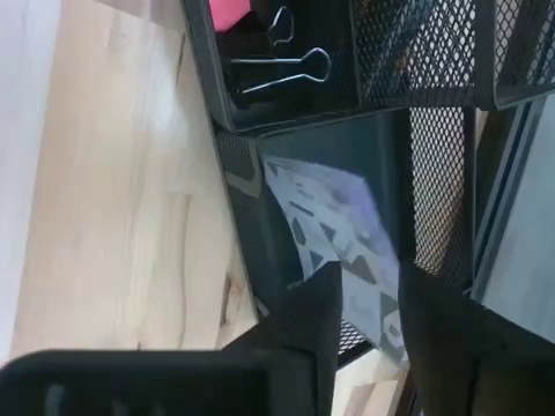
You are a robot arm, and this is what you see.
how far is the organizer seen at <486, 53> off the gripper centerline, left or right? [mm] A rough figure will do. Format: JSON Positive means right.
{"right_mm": 30}
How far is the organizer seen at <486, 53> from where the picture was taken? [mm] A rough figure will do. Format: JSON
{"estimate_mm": 98}
